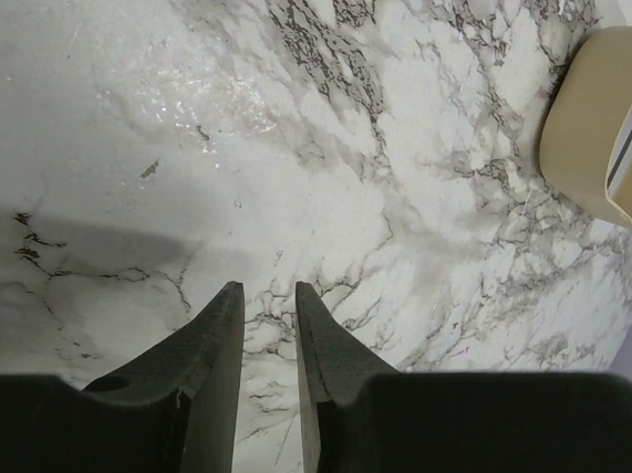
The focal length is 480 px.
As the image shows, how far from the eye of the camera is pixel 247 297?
0.595 ft

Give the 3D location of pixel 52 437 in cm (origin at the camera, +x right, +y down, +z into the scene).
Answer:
(-2.0, 1.5, 3.5)

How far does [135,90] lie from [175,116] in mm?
14

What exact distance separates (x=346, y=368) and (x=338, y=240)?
0.126m

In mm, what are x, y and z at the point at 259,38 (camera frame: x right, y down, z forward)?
(-17, -61, 145)

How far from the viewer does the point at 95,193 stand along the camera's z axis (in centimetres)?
12.8

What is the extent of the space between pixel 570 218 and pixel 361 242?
0.253 meters

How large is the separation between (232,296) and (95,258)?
0.142 feet

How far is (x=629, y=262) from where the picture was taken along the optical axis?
23.09 inches

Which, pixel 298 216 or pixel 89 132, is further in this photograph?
pixel 298 216

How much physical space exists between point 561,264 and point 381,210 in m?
0.273

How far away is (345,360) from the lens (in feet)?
0.281

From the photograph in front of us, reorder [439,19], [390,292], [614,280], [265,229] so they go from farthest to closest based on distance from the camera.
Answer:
[614,280], [390,292], [439,19], [265,229]

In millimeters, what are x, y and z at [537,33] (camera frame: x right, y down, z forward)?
(116, -106, 254)

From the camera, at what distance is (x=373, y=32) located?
176 mm

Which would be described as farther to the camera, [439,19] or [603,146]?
[603,146]

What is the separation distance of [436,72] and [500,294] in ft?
0.655

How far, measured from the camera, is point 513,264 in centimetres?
34.6

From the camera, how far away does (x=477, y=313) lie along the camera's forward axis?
33.6cm

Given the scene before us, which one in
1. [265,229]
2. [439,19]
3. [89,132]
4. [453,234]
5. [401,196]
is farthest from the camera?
[453,234]

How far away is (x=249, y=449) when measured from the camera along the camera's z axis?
8.56 inches

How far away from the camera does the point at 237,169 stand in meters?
0.157

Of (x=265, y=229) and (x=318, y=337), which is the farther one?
(x=265, y=229)
